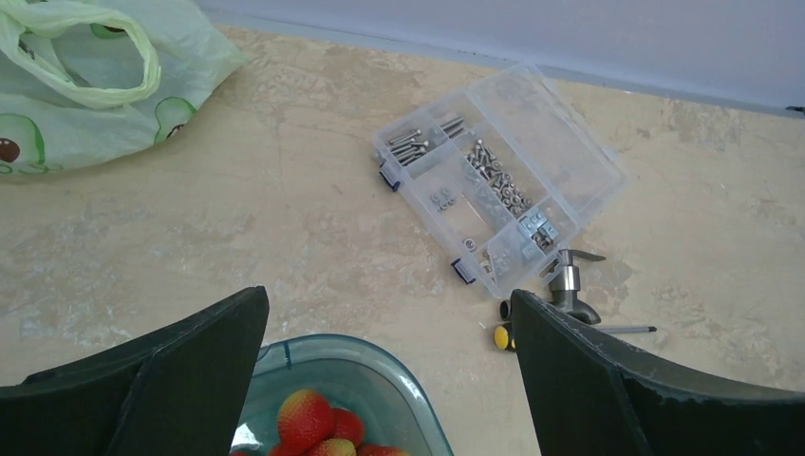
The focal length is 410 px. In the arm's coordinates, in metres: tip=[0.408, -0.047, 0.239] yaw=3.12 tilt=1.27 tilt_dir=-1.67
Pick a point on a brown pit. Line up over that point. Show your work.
Brown pit: pixel (9, 149)
Going straight down, the gripper lands at: (342, 351)
Gap right in the picture ≈ -0.245 m
Gap up in the picture ≈ 0.136 m
Picture right, in the arm's axes = (cos(yaw), sin(yaw)) = (cos(3.12), sin(3.12)) = (-1.000, 0.022)
Picture up, in the arm's axes = (-sin(yaw), cos(yaw)) = (-0.022, -1.000)
Move = gap right × picture right + gap up × picture up = -0.245 × (-1.000, 0.022) + 0.136 × (-0.022, -1.000) = (0.242, -0.141) m
Goal = tip + move = (0.408, -0.047) + (0.242, -0.141) = (0.650, -0.188) m
Distance to move = √(0.242² + (-0.141)²) = 0.280 m
Lined up before the move (within 0.02 m)? 0.280 ≥ 0.02, so no
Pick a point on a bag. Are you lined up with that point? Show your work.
Bag: pixel (116, 66)
Going straight down, the gripper lands at: (342, 351)
Gap right in the picture ≈ -0.192 m
Gap up in the picture ≈ 0.212 m
Picture right, in the arm's axes = (cos(yaw), sin(yaw)) = (cos(3.12), sin(3.12)) = (-1.000, 0.022)
Picture up, in the arm's axes = (-sin(yaw), cos(yaw)) = (-0.022, -1.000)
Move = gap right × picture right + gap up × picture up = -0.192 × (-1.000, 0.022) + 0.212 × (-0.022, -1.000) = (0.187, -0.216) m
Goal = tip + move = (0.408, -0.047) + (0.187, -0.216) = (0.595, -0.263) m
Distance to move = √(0.187² + (-0.216)²) = 0.286 m
Lined up (within 0.02 m)? 0.286 ≥ 0.02, so no
